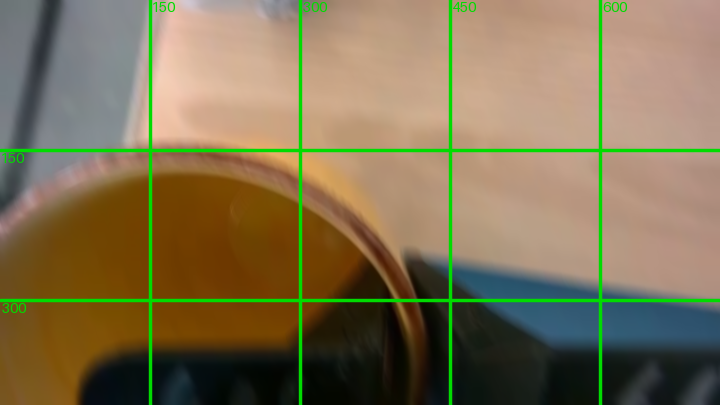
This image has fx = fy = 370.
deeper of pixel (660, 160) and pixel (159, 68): Pixel (159, 68).
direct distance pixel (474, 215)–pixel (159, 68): 18.3 centimeters.
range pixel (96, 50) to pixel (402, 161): 145.1 centimeters.
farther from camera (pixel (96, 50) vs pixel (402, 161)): Pixel (96, 50).
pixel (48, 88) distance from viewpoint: 121.1 centimeters.
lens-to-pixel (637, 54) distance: 17.2 centimeters.
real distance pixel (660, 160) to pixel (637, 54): 5.2 centimeters.
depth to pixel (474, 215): 17.0 centimeters.
